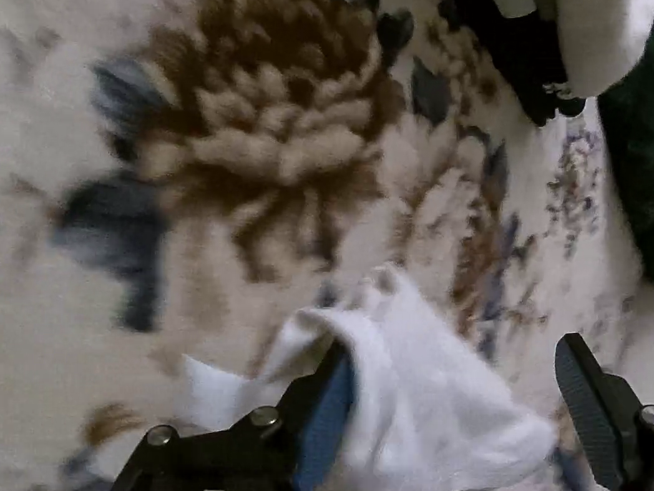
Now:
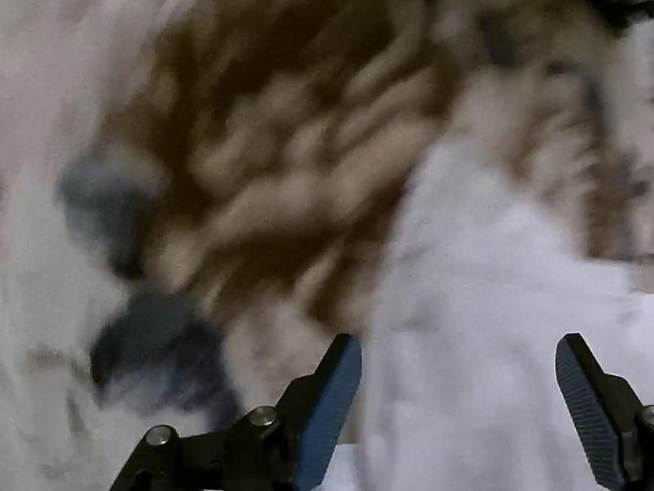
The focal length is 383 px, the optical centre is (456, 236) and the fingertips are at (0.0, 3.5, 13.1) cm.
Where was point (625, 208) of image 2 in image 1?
[504, 265]
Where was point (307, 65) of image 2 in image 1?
[292, 65]
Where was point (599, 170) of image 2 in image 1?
[478, 222]
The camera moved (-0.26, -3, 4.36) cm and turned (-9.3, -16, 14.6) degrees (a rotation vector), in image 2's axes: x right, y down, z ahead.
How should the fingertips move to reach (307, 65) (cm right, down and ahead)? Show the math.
In image 1: (292, 65)
Lens distortion: too large to triangulate
Depth by eye ≈ 12.1 cm
Right of the camera ≈ -5.3 cm
Down from the camera ≈ -6.1 cm
Offset = (right, down, depth) - fingertips = (-5.3, -6.1, 12.1) - (0.0, 3.5, 13.1) = (-5.3, -9.6, -1.0) cm
Between the fingers? no
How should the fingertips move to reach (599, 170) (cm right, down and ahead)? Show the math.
In image 1: (478, 222)
Lens distortion: too large to triangulate
Depth by eye ≈ 25.3 cm
Right of the camera ≈ 10.1 cm
Down from the camera ≈ -4.6 cm
Offset = (right, down, depth) - fingertips = (10.1, -4.6, 25.3) - (0.0, 3.5, 13.1) = (10.1, -8.1, 12.2) cm
Between the fingers? no
